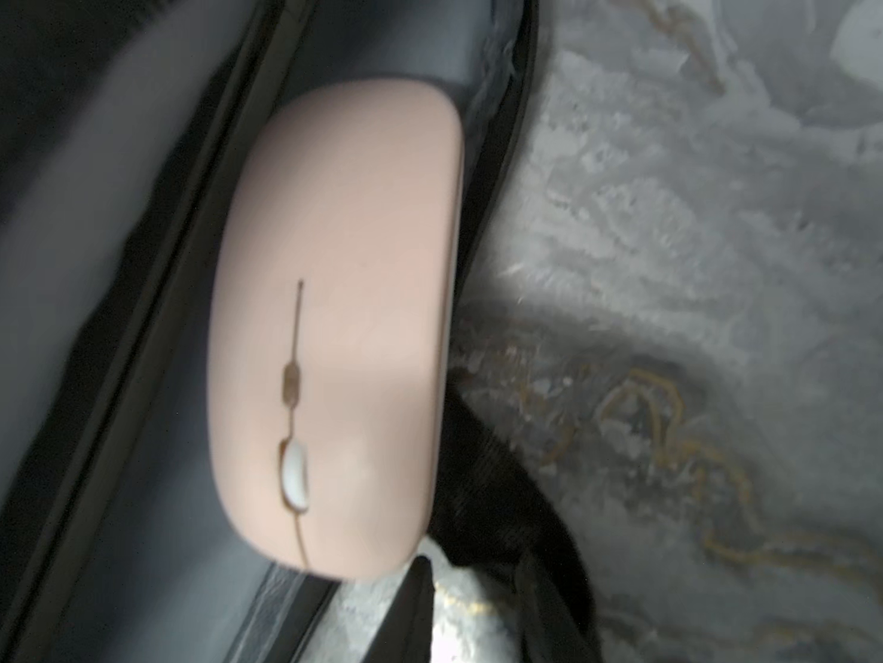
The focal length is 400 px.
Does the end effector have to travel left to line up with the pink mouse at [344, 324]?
yes
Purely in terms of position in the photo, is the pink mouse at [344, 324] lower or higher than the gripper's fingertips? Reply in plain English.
The pink mouse at [344, 324] is higher in the photo.
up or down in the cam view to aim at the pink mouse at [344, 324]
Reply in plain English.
Going by the hand-eye camera, the hand must shift toward the pink mouse at [344, 324] up.
